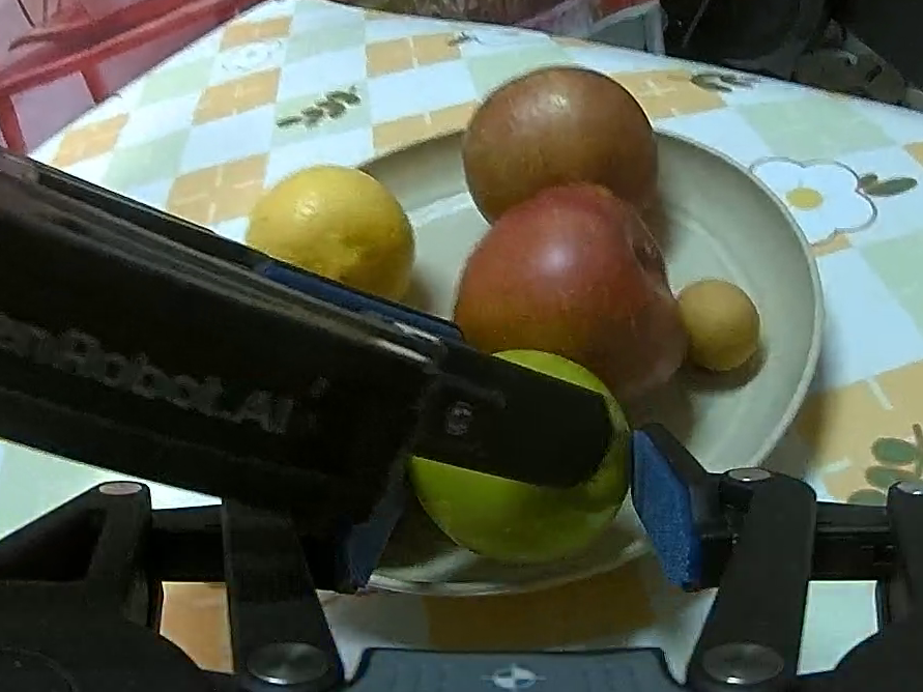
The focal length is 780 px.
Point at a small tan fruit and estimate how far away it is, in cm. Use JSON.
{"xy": [717, 325], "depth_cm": 20.7}
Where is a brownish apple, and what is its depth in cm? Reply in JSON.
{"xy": [556, 144], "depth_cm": 23.5}
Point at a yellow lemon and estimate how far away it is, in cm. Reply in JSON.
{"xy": [334, 227], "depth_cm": 22.4}
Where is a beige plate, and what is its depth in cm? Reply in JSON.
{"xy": [779, 232], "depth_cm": 23.0}
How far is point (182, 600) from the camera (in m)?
0.19
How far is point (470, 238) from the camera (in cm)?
28.1
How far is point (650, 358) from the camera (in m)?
0.19
